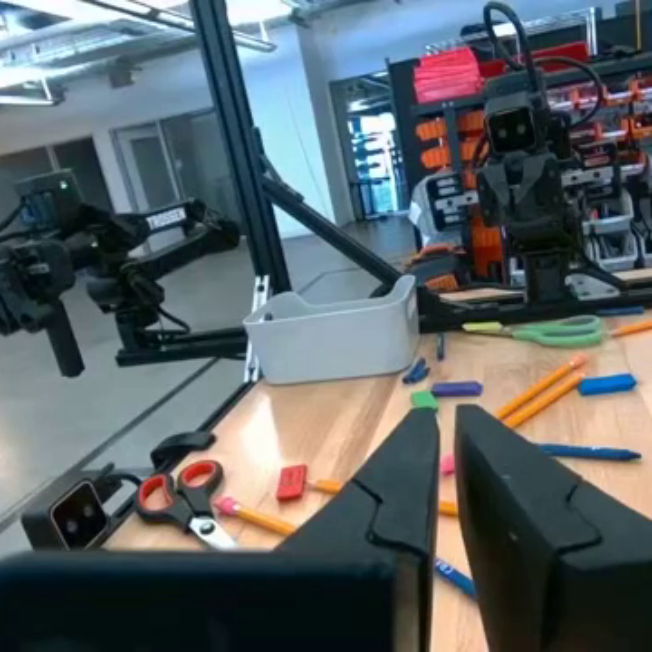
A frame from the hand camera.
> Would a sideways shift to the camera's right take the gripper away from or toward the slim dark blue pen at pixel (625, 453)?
toward
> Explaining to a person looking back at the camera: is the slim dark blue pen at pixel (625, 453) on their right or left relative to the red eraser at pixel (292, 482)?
left
